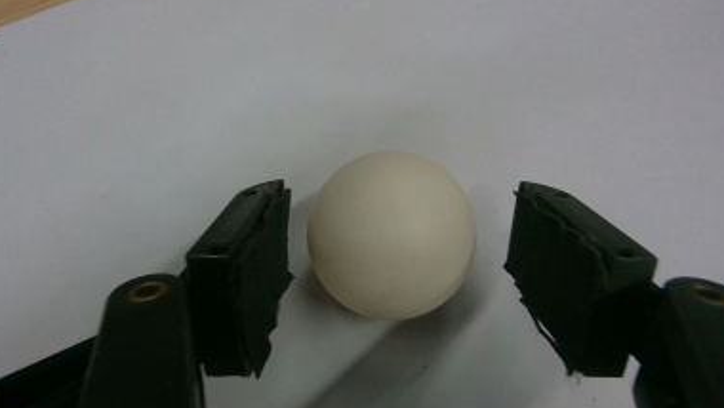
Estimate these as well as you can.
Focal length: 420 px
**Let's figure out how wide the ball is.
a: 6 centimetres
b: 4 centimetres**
b

